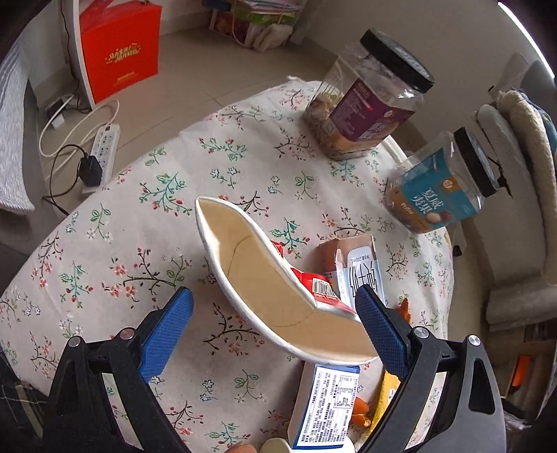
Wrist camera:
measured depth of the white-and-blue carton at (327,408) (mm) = 138
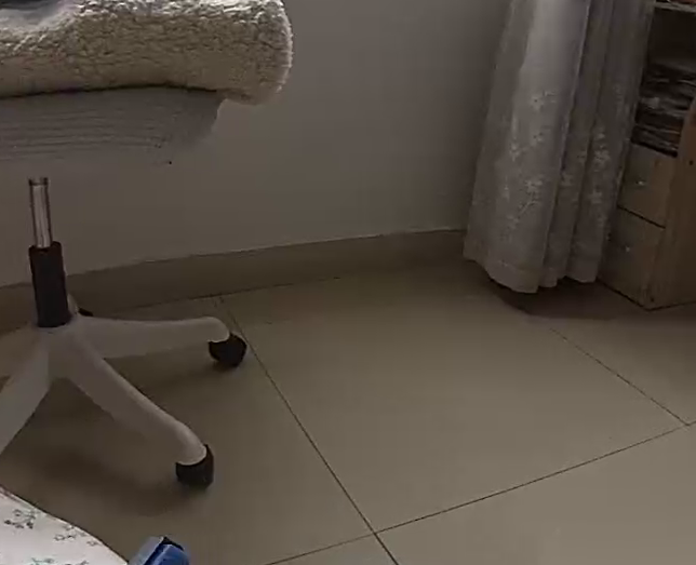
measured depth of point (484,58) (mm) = 1472
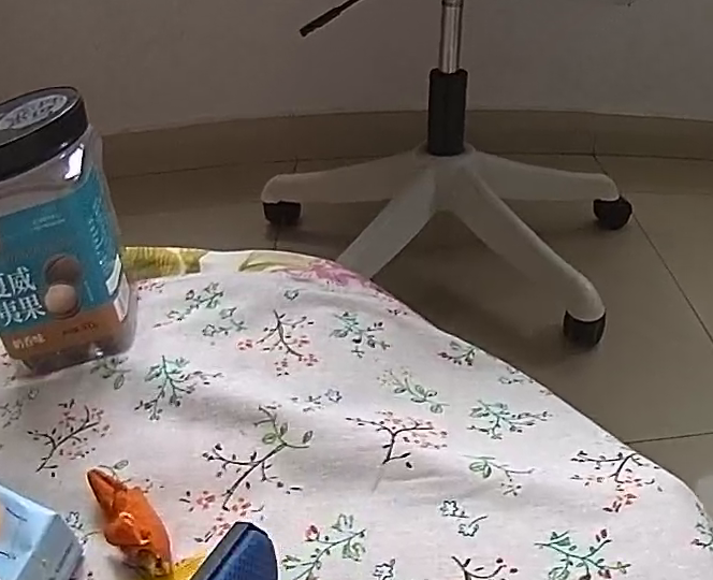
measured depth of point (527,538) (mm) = 284
